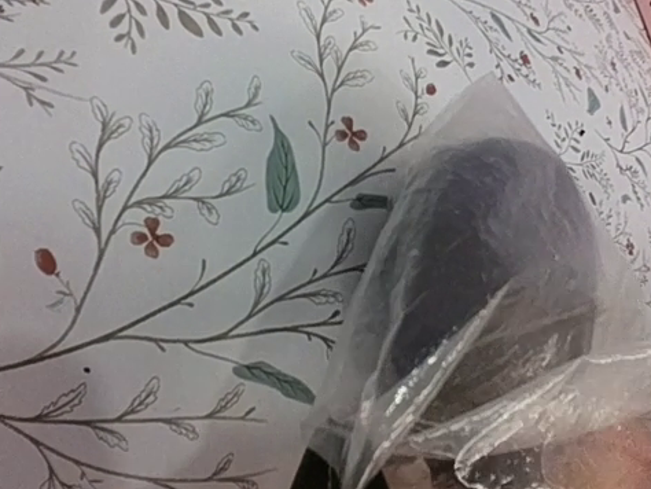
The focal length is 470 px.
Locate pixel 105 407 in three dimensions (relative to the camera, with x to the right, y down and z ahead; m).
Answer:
(-0.063, 0.047, 0.119)

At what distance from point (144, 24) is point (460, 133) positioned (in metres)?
0.15

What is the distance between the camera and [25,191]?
0.12 metres

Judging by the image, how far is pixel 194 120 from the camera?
0.482ft

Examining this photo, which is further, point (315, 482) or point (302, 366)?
point (302, 366)

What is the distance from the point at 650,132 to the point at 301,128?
391 mm

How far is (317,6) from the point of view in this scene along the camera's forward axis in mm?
183

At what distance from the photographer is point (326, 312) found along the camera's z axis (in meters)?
0.16

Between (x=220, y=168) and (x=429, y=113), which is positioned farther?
(x=429, y=113)

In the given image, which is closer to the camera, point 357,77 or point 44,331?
point 44,331

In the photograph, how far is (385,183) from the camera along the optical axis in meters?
0.18

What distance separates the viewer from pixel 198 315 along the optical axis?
13.8 cm

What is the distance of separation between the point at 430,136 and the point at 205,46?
0.10 meters

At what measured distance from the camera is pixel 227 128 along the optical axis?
0.15 meters

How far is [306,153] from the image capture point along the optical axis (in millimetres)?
167

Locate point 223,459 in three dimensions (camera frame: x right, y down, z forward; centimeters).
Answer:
(-3.2, 6.7, 13.3)

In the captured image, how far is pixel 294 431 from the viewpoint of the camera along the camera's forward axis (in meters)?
0.15

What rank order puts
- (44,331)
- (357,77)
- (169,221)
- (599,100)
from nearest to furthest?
(44,331)
(169,221)
(357,77)
(599,100)

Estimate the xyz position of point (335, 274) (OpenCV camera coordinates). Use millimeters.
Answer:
(4, 10, 165)

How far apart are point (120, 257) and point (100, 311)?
1.7 centimetres

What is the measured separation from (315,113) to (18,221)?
11.1 centimetres

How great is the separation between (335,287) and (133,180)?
0.253 feet

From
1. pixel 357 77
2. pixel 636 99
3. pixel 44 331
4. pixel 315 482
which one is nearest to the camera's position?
pixel 315 482
